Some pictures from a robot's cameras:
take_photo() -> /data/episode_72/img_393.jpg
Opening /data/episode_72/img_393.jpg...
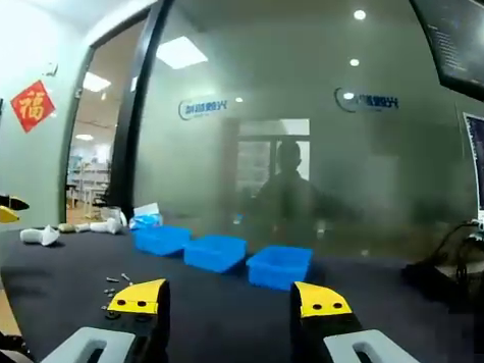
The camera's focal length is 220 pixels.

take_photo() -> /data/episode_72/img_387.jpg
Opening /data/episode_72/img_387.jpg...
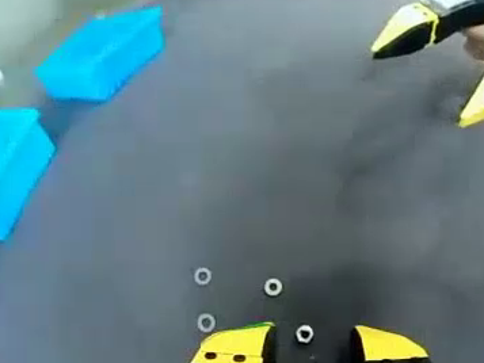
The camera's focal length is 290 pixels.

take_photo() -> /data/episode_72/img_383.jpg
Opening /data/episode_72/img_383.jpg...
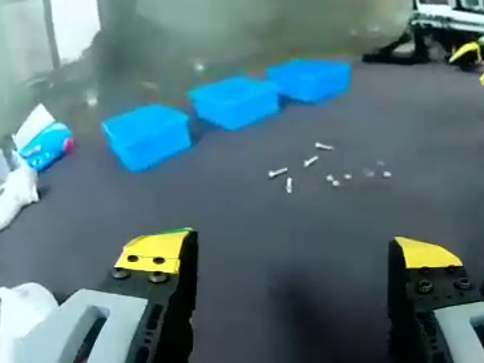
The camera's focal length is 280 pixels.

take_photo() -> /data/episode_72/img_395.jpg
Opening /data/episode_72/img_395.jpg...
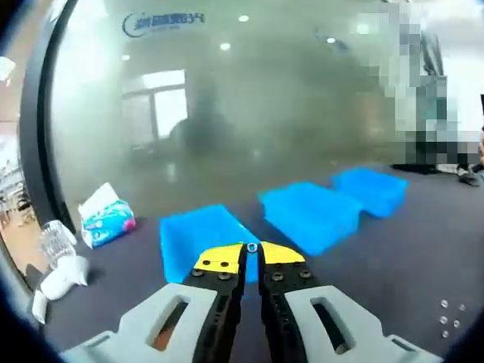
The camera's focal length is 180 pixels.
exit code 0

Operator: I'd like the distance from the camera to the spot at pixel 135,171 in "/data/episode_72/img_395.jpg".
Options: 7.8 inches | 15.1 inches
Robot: 15.1 inches
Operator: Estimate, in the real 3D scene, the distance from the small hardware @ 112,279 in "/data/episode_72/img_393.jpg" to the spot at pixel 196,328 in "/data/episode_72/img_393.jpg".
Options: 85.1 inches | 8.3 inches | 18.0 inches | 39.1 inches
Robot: 8.3 inches
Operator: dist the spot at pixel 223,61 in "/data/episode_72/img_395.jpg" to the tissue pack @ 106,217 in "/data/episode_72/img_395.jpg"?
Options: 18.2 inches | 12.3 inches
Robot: 18.2 inches
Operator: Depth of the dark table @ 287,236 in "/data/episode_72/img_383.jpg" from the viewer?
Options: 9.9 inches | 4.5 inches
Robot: 9.9 inches
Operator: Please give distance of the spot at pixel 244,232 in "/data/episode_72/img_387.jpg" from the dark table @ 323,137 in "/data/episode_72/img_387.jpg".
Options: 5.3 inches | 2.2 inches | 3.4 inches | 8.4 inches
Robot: 3.4 inches
